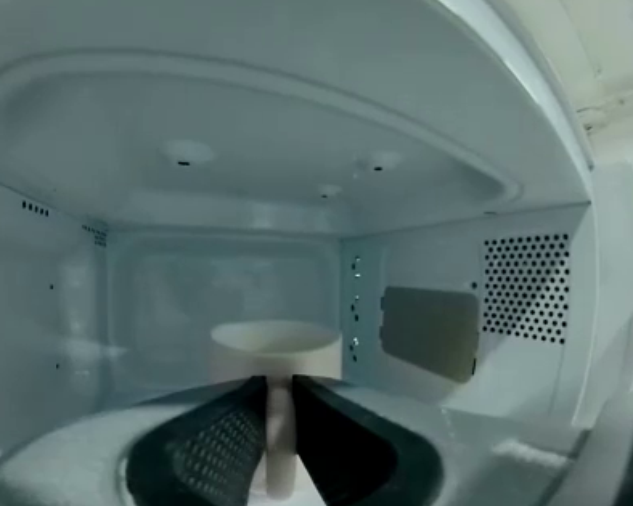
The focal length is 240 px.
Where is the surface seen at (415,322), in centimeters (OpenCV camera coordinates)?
(9.1, 6.2, 21.3)

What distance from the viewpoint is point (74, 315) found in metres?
0.15

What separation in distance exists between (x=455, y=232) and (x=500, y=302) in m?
0.06

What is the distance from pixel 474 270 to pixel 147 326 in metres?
0.31

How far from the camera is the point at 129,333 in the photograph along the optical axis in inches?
8.09

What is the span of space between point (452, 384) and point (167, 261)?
11.55 inches

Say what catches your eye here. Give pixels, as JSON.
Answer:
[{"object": "cream cup", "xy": [277, 336]}]

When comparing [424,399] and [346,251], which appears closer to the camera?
[424,399]

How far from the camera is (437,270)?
0.647 ft

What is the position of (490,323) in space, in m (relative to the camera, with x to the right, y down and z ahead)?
(0.125, 0.049, 0.153)

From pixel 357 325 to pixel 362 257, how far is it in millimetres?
82

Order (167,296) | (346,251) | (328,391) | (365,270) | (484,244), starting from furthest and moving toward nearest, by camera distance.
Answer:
1. (346,251)
2. (365,270)
3. (167,296)
4. (484,244)
5. (328,391)

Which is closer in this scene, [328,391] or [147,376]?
[328,391]

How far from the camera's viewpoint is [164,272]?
0.753ft

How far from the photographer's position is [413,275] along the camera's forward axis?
22.1cm

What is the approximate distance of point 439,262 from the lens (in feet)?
0.64

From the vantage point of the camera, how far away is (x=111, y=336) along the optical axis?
19.5cm

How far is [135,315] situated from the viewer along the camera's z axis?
0.693 feet
